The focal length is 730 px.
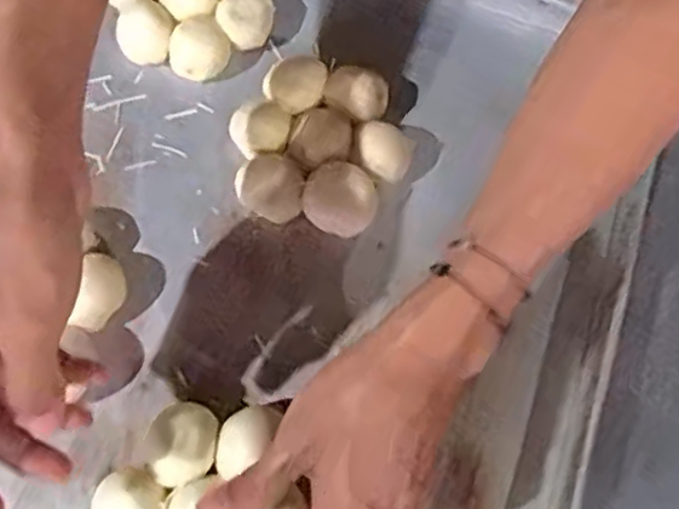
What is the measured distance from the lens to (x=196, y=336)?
1.505 feet

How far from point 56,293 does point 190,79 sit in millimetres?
227

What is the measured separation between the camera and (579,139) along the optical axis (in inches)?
13.76

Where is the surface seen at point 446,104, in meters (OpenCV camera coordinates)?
(0.076, -0.108, 0.516)

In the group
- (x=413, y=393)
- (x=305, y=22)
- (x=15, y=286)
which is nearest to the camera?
(x=15, y=286)

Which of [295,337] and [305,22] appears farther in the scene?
[305,22]

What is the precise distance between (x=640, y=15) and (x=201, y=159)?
28.2 cm

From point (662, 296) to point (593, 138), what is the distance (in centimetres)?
19.0

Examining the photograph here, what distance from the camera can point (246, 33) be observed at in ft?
1.584

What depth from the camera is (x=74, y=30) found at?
31.9 centimetres

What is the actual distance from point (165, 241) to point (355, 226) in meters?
0.123

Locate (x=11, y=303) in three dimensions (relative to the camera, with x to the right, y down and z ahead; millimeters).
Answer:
(-130, 18, 294)

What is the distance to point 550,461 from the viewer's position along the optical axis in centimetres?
45.4

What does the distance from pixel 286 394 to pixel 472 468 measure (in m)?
0.115

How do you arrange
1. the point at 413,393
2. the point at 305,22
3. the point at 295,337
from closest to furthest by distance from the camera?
the point at 413,393, the point at 295,337, the point at 305,22

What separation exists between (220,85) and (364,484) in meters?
0.283

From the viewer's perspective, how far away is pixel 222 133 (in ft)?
1.613

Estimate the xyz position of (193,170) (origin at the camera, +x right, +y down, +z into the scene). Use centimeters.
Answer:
(-9.8, -5.7, 48.5)

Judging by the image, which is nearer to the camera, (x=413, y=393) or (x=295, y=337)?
(x=413, y=393)

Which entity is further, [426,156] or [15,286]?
[426,156]

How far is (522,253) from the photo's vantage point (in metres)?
0.348

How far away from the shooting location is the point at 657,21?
0.343m

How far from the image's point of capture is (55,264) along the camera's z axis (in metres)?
0.297
